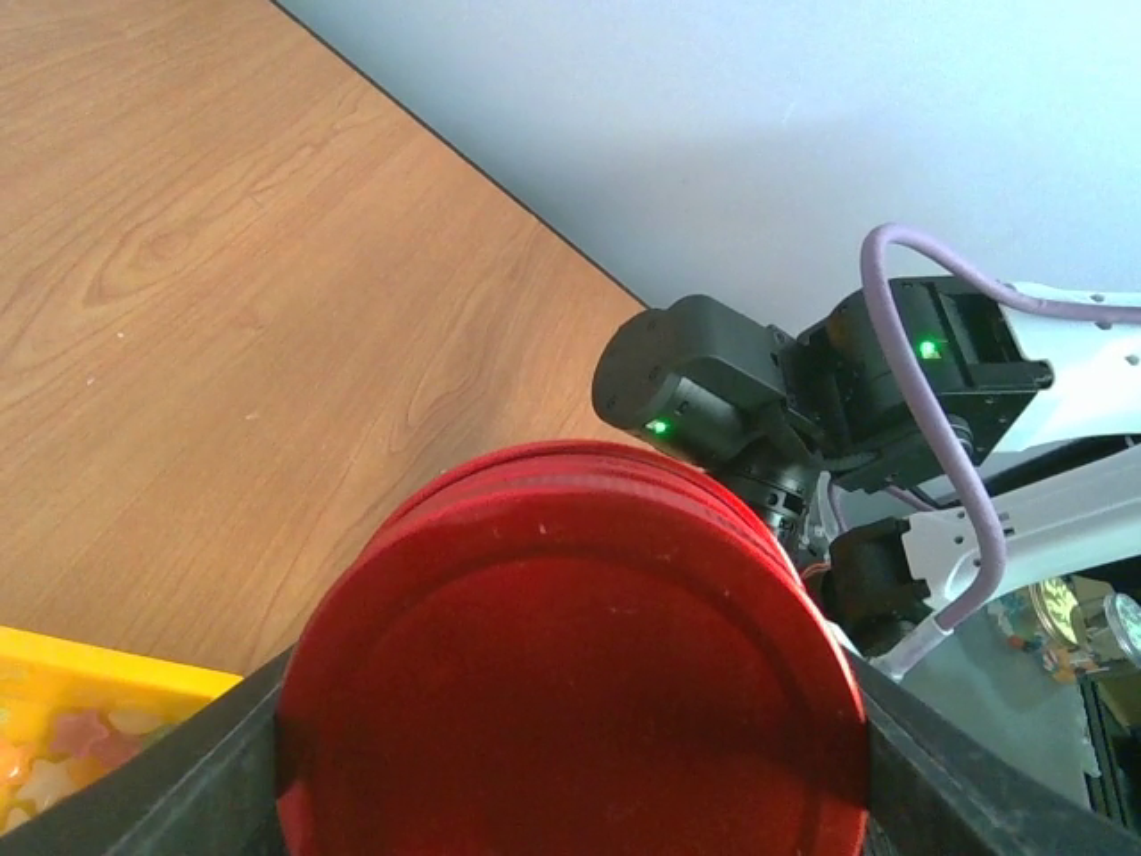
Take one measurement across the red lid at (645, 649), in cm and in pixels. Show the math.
Actual span ≈ 5.6 cm
Endpoints: (296, 649), (838, 649)
Span in the image = 838 - 296 = 542 px
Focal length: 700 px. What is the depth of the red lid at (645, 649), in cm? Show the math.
Depth = focal length · actual span / span in the image = 700 · 5.6 / 542 = 7.2 cm
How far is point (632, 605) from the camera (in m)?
0.068
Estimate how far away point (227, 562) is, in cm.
38.0
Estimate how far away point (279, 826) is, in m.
0.080
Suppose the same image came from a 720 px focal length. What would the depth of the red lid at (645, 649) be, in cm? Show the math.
Depth = focal length · actual span / span in the image = 720 · 5.6 / 542 = 7.4 cm
